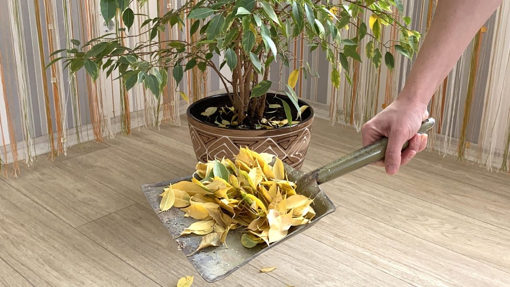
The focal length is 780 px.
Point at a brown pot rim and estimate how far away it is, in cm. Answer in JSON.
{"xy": [251, 130], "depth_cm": 154.9}
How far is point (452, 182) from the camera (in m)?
1.83
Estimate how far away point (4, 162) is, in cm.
187.5
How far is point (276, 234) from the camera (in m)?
1.14
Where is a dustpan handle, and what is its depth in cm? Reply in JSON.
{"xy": [360, 158], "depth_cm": 119.0}
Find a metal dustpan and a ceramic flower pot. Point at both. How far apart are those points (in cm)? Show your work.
Metal dustpan: pixel (236, 251), depth ≈ 113.8 cm
Ceramic flower pot: pixel (250, 139), depth ≈ 155.5 cm
Difference across the image ≈ 16.8 cm
Depth difference = 155.5 − 113.8 = 41.7 cm
Straight-line distance = √(difference across the image² + depth difference²) = √(16.8² + 41.7²) = 45.0 cm
